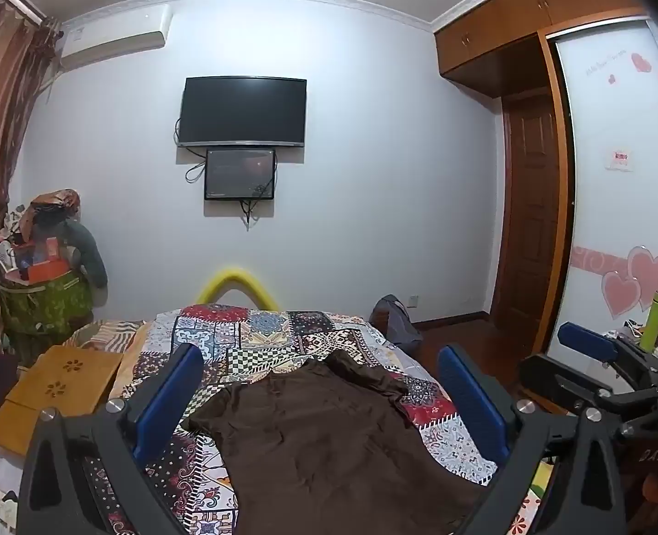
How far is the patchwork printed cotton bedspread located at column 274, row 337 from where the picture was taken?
about 2.9 ft
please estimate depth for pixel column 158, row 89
about 4.0 ft
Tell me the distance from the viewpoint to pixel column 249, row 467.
about 1.1 ft
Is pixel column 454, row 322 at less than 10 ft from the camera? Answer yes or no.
yes
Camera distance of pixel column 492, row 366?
about 5.3 ft
